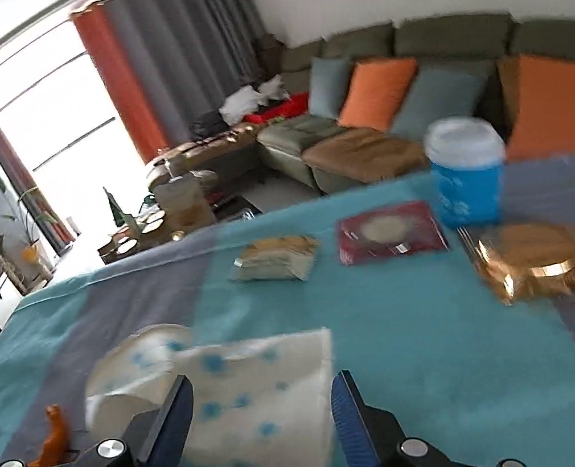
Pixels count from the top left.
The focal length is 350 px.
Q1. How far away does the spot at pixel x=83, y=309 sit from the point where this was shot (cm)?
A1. Approximately 33.1 centimetres.

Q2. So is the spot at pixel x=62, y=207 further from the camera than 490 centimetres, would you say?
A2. No.

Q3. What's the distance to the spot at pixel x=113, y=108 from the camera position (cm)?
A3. Approximately 322.8 centimetres.

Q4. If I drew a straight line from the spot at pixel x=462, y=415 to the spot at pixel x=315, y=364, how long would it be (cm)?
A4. Approximately 7.5 centimetres.

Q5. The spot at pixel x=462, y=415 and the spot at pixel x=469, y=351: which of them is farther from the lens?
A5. The spot at pixel x=469, y=351.

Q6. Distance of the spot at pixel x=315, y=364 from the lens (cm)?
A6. Approximately 14.4 centimetres.

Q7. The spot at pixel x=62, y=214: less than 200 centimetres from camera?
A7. No.

